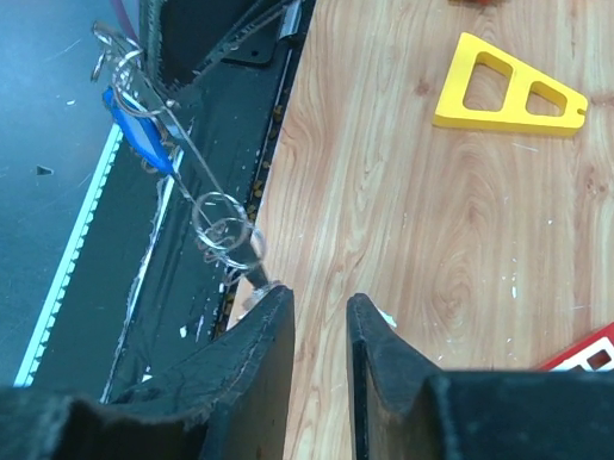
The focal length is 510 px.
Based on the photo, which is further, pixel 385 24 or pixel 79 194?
pixel 385 24

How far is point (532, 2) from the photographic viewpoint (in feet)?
1.620

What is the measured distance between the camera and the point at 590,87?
0.456 m

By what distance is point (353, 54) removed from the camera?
0.476 metres

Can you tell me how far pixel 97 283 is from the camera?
15.72 inches

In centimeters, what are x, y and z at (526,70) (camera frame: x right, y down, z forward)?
(19.6, -14.2, 44.5)

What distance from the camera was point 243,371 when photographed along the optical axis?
8.9 cm

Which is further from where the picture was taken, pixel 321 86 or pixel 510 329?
pixel 321 86

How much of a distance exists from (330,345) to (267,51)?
0.270 metres

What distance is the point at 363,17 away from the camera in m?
0.492

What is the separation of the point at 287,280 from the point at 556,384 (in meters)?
0.369

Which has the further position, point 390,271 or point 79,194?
point 79,194

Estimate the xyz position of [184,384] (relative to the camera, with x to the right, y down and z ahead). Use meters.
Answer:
(-0.020, 0.025, 0.083)

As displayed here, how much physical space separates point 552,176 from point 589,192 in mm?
33

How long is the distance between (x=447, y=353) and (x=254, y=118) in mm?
254

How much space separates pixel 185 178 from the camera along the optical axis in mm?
432

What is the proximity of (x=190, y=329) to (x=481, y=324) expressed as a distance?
0.722ft

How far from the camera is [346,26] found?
488mm

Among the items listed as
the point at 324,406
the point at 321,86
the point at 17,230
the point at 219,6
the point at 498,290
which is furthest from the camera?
the point at 321,86

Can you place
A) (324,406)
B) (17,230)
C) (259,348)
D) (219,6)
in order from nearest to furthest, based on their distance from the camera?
1. (259,348)
2. (219,6)
3. (324,406)
4. (17,230)

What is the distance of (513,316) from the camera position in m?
0.382

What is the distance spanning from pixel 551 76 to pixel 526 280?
0.203m

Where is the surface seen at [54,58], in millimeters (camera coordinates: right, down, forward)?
(-228, -155, 478)
